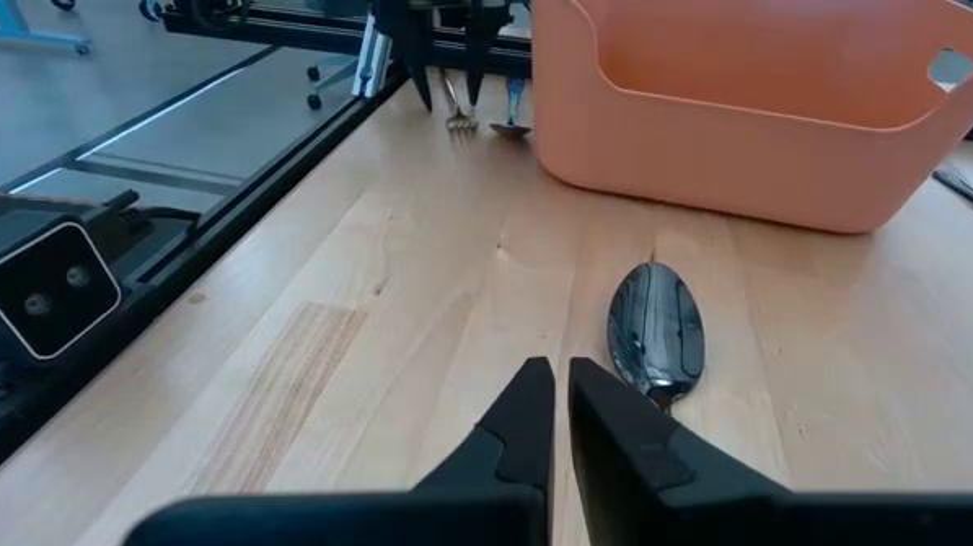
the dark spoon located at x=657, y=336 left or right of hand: Right.
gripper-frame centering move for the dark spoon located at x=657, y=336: 2.2 inches to the right, then 1.8 inches down.
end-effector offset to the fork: 1.9 inches to the left, then 1.3 inches up, then 14.2 inches forward.
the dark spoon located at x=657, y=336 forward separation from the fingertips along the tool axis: 4.6 inches.
